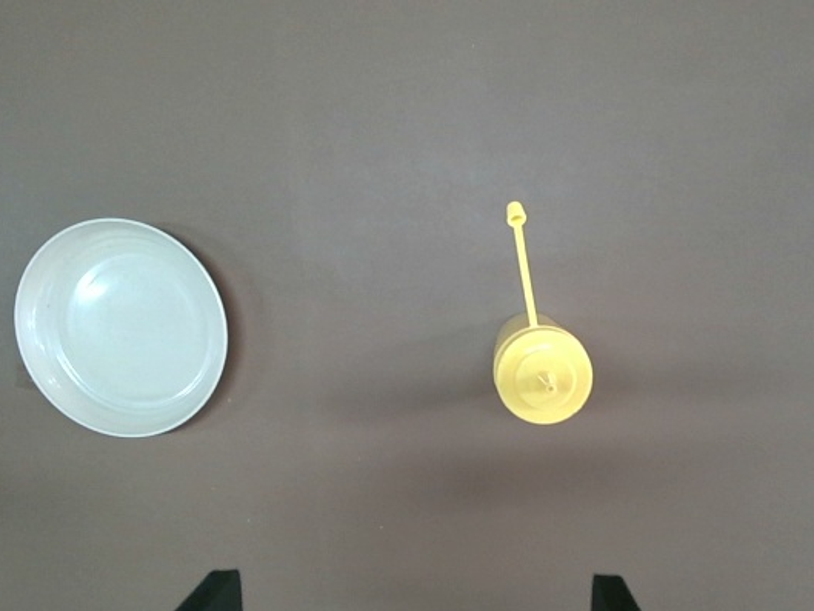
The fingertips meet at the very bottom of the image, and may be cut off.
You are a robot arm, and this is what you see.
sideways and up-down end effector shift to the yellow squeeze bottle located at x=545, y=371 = right: 7 cm, up: 4 cm
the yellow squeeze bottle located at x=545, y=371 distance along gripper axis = 21 cm
